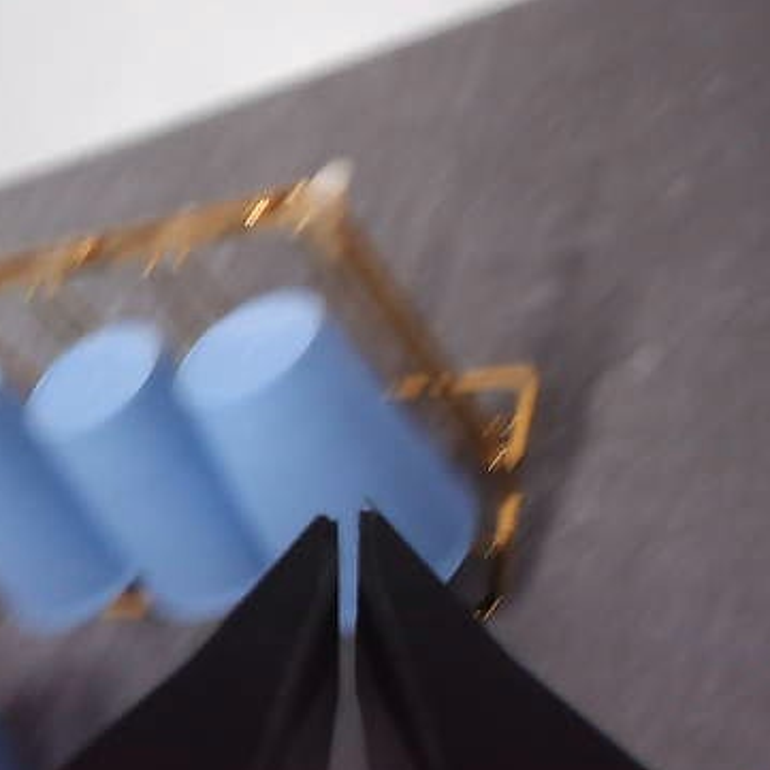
Advance the TCP 9 cm along its approach direction: would it remain short of the blue cup at (105, 416)?
A: No B: Yes
B: Yes

Relative to my fingertips, how far to the side is the blue cup at (105, 416)?
A: left: 8.6 cm B: right: 8.6 cm
A: left: 8.6 cm

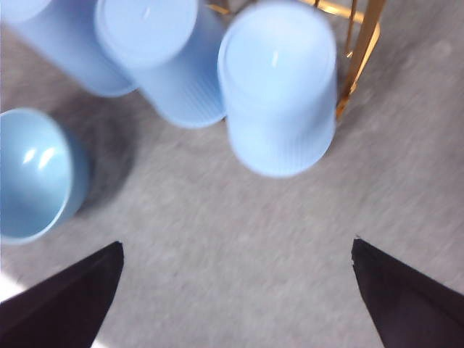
Advance the TCP 4 cm along its approach direction: would it remain short of the blue cup at (164, 41)?
A: Yes B: No
A: Yes

Relative to my fingertips, how far to the side is the blue cup at (164, 41)?
A: left: 3.8 cm B: right: 3.8 cm
A: left: 3.8 cm

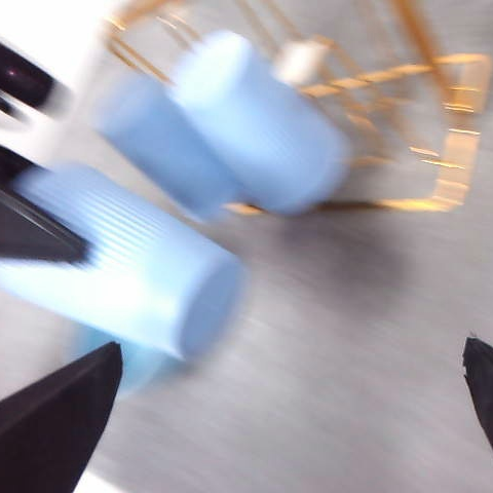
Advance the TCP 10 cm along its approach direction: would it remain short of the blue cup at (155, 285)?
A: Yes B: No
B: No

Relative to my fingertips, how far to the side is the gold rack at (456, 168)?
A: right: 11.2 cm B: left: 11.2 cm
A: right: 11.2 cm

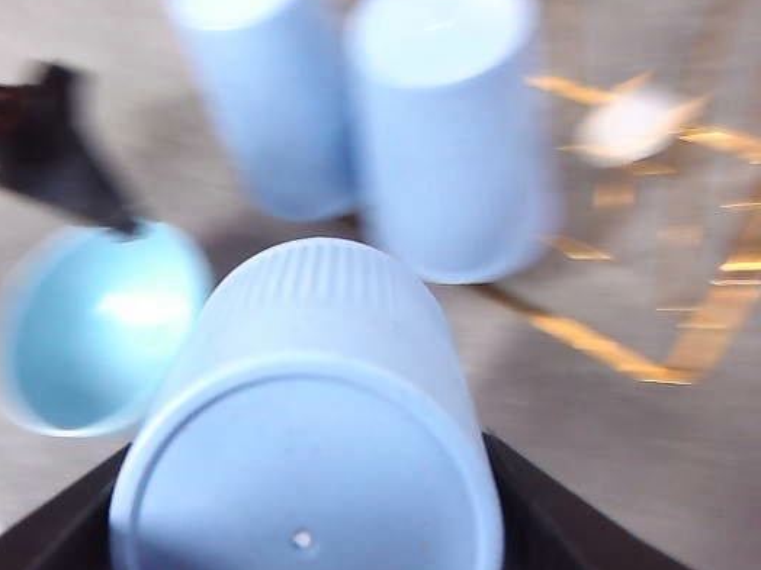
Advance the TCP 42 cm along its approach direction: would it remain short of the blue cup at (90, 322)?
A: No B: Yes
A: No

Relative to my fingertips, how far to the side is the blue cup at (90, 322)?
A: left: 12.5 cm B: right: 12.5 cm
A: left: 12.5 cm

